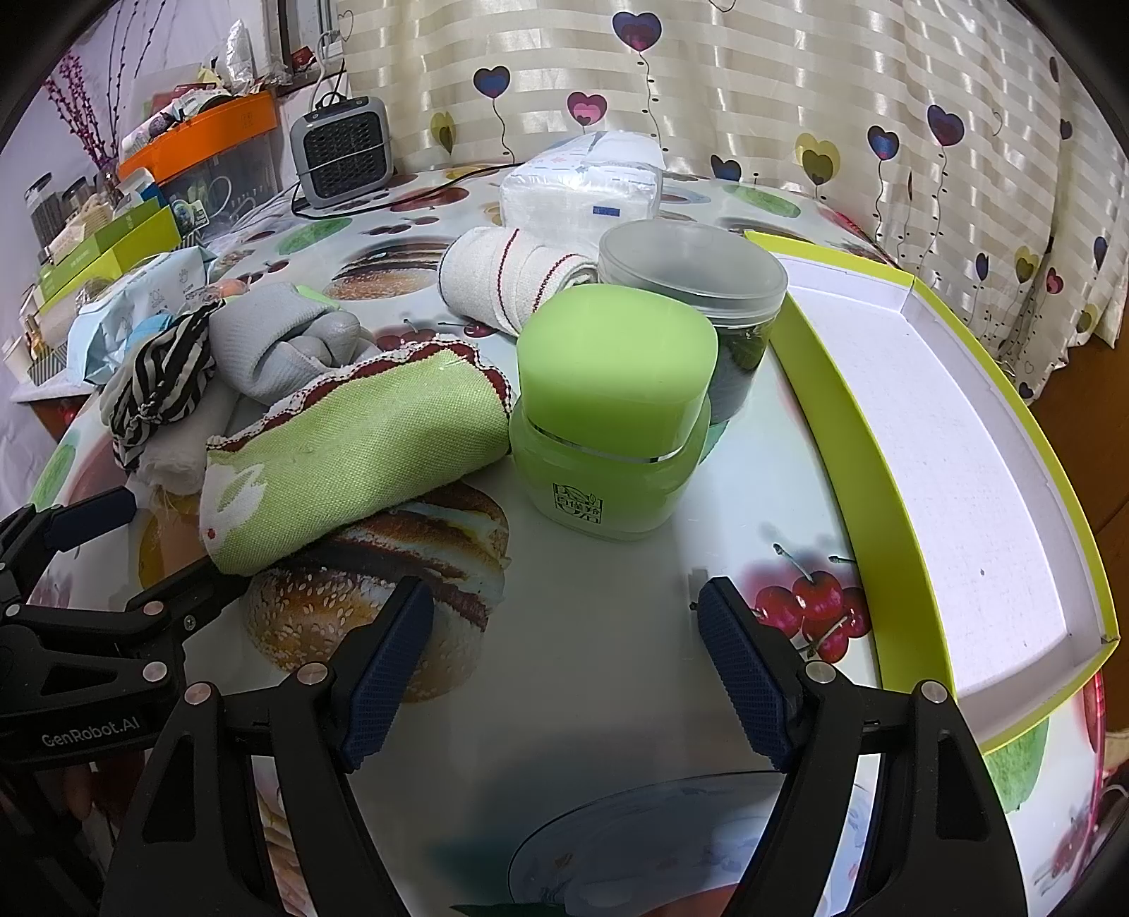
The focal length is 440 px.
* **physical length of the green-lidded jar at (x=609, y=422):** 70 mm
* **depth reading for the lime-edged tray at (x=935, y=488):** 139 mm
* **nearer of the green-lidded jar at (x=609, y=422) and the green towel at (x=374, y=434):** The green-lidded jar
